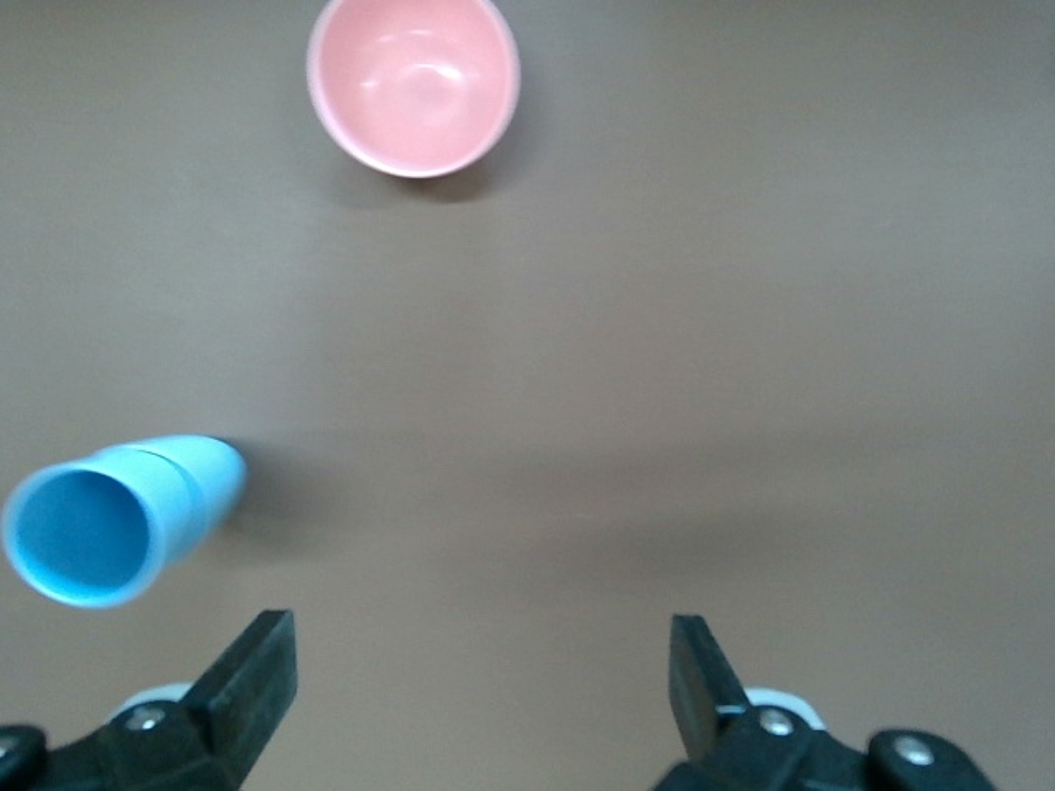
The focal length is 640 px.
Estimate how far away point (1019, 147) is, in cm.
51.3
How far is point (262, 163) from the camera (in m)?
0.472
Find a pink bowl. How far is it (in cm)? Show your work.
Position in the image: (412, 78)
Opposite edges: (310, 88), (518, 88)
Size in the image = 518 - 310 = 208 px
Physical size: about 14.0 cm
Distance from the camera = focal length * physical size / size in the image = 640 * 14.0 / 208 = 43.1 cm
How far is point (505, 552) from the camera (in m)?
0.511
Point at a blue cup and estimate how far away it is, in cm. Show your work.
Position in the image: (96, 523)
Opposite edges: (11, 558), (243, 485)
Size in the image = sqrt((243 - 11)^2 + (558 - 485)^2) = 243 px
Physical size: about 14.5 cm
Distance from the camera = focal length * physical size / size in the image = 640 * 14.5 / 243 = 38.2 cm
